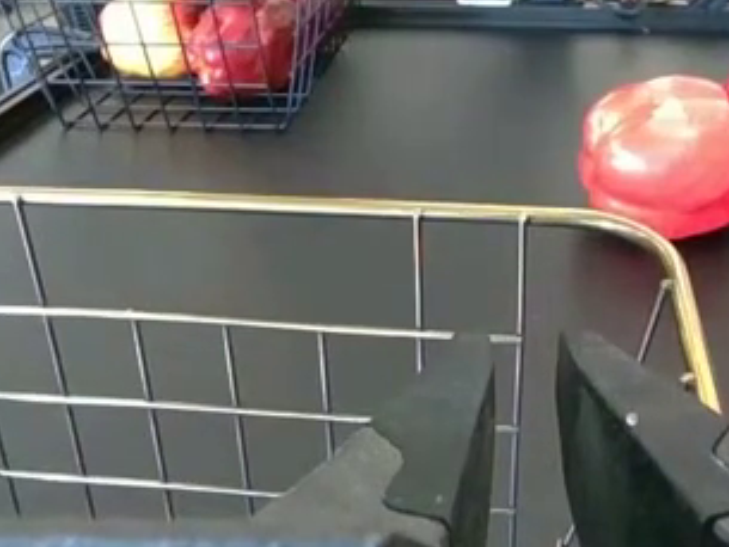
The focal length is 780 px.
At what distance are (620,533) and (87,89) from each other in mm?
592

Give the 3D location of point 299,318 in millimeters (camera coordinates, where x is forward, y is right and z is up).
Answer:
(350, -27, -20)

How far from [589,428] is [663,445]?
0.017 m

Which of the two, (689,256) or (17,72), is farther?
(17,72)

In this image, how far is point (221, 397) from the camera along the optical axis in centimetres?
31.6

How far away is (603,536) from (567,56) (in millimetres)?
576

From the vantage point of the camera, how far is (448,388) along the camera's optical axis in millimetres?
85

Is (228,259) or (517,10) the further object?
(517,10)

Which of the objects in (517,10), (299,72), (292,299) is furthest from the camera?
(517,10)

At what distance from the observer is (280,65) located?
21.80 inches

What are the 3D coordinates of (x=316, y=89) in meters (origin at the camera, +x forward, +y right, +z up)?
(0.579, -0.035, 0.138)

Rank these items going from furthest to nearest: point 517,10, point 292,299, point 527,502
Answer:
point 517,10
point 292,299
point 527,502

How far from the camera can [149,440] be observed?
0.302 metres

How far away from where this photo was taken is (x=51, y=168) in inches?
19.63

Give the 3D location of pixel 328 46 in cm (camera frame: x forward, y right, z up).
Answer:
(64.2, -2.9, 18.9)

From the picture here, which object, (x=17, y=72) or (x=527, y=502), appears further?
(x=17, y=72)

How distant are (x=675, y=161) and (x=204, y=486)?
0.248m

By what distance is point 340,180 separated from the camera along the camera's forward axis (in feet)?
1.483

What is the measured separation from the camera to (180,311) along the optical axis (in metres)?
0.365

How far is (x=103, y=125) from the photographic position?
1.784 ft

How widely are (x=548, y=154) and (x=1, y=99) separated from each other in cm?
37.8

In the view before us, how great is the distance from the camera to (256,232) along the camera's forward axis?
0.412 meters

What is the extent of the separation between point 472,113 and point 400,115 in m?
0.049
